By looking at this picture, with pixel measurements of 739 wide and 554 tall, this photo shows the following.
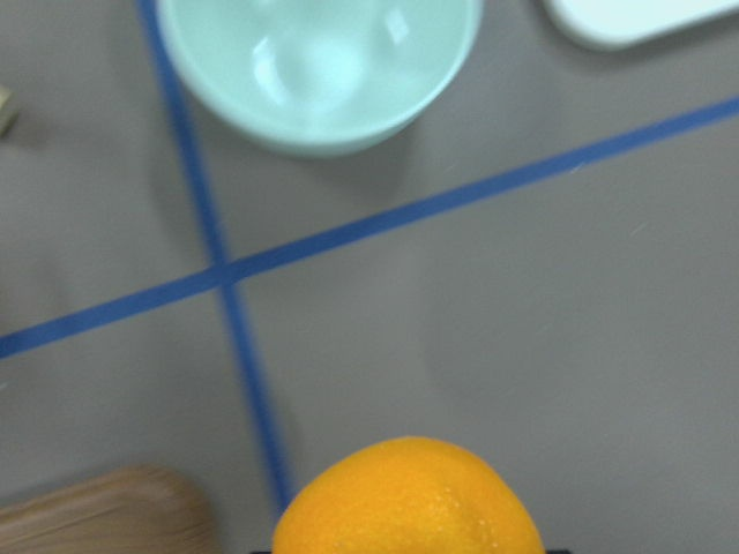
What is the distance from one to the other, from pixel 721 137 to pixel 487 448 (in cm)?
20.6

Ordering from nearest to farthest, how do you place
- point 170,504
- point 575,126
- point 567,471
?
point 170,504 → point 567,471 → point 575,126

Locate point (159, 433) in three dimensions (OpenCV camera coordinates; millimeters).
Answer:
(-94, 70, 241)

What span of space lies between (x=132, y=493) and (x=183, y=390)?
0.047 m

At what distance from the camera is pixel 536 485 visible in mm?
255

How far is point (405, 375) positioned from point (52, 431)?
6.33 inches

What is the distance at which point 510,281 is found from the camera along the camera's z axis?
263 millimetres

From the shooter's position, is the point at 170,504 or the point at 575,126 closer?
the point at 170,504

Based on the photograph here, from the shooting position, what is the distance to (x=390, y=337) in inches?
10.01

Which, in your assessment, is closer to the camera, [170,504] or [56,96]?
[170,504]

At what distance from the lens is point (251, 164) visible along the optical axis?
0.264 m

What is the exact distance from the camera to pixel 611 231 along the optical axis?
0.271m

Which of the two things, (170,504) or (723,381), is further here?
(723,381)

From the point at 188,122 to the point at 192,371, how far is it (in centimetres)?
12.2

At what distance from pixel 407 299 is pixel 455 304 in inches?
0.94

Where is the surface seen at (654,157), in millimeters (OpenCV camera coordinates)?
(149, -64, 279)

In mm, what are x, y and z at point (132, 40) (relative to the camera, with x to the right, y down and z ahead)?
(-119, -120, 268)

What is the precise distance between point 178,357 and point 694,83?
30.2 centimetres

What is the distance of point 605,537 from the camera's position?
25.7cm

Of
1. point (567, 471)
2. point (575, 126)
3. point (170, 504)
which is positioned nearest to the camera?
point (170, 504)

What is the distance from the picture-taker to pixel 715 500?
10.44 inches

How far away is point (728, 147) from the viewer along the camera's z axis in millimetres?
284

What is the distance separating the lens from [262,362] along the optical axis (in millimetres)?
249
